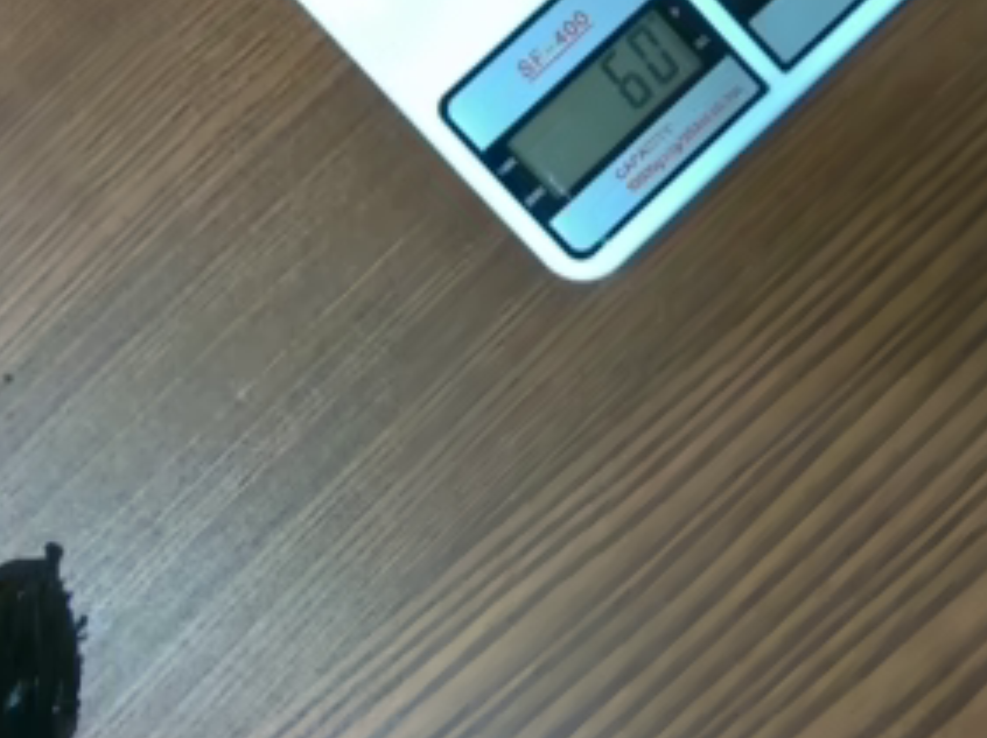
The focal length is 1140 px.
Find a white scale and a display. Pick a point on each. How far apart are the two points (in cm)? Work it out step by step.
White scale: at (593, 1), depth ≈ 29.2 cm
Display: at (638, 71), depth ≈ 29.6 cm
Gap across the image ≈ 2.1 cm
Depth gap = 29.6 − 29.2 = 0.4 cm
Distance = √(gap across the image² + depth gap²) = √(2.1² + 0.4²) = 2.1 cm
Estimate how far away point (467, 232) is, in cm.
31.0
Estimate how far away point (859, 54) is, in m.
0.316
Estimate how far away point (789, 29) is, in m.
0.298
